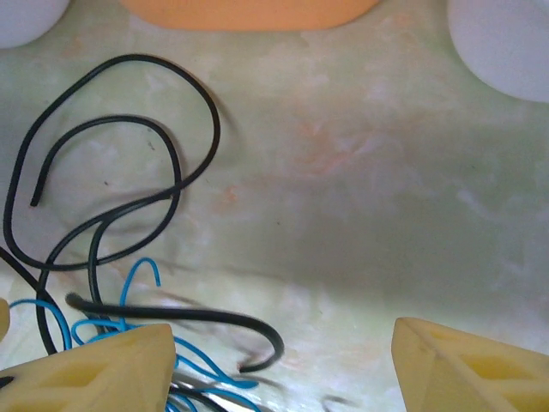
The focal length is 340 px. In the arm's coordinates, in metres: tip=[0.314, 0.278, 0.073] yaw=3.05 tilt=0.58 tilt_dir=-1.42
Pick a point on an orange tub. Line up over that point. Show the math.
Orange tub: pixel (195, 15)
Going straight down, the gripper lands at: (302, 303)
Error right in the image ≈ -0.041 m
Error up in the image ≈ 0.126 m
Image right, in the arm's axes = (cos(yaw), sin(yaw)) = (cos(3.05), sin(3.05)) = (-0.996, 0.091)
Image up, in the arm's axes = (-sin(yaw), cos(yaw)) = (-0.091, -0.996)
Move = error right × image right + error up × image up = -0.041 × (-0.996, 0.091) + 0.126 × (-0.091, -0.996) = (0.029, -0.129) m
Goal = tip + move = (0.314, 0.278) + (0.029, -0.129) = (0.343, 0.149) m
Length of the move = √(0.029² + (-0.129)²) = 0.132 m
Lined up before moving (within 0.02 m)? 0.132 ≥ 0.02, so no
